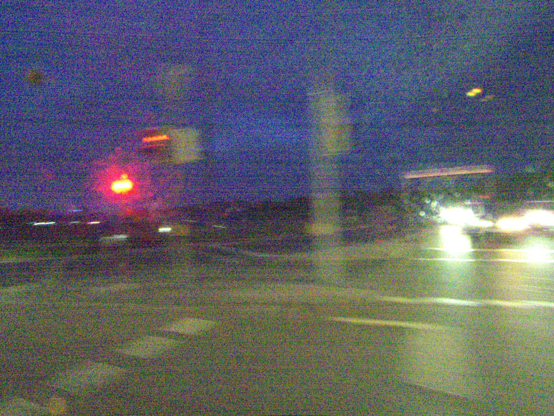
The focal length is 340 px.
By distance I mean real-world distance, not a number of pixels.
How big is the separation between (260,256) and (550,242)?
36.1 feet

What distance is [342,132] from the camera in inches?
245

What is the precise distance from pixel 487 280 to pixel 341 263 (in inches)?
131

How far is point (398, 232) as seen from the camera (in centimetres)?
1941

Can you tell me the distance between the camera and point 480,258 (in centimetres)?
900

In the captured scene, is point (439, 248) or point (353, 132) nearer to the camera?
point (353, 132)

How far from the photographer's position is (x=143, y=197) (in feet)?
73.0

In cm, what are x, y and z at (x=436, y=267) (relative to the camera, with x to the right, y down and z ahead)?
(375, 134, 780)

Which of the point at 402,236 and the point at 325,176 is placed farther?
the point at 402,236

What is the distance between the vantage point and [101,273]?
28.6 ft

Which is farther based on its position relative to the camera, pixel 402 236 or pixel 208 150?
pixel 208 150

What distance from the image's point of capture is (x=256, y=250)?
12431mm

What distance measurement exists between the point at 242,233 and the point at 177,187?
12213mm

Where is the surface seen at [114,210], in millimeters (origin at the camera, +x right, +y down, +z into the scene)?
(-7127, 119, 15292)

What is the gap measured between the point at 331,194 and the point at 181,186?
110 inches

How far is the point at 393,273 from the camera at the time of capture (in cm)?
714

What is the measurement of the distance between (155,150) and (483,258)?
8.60 metres

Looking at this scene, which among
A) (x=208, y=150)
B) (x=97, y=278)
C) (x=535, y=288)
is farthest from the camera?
(x=208, y=150)

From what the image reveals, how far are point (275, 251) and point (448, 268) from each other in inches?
229

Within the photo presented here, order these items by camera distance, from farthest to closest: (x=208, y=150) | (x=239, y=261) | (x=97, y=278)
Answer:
(x=208, y=150) > (x=239, y=261) > (x=97, y=278)

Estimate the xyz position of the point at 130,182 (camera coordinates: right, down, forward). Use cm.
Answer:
(-631, -104, 1497)

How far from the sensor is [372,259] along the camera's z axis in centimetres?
895

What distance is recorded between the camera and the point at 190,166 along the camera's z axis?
260 inches
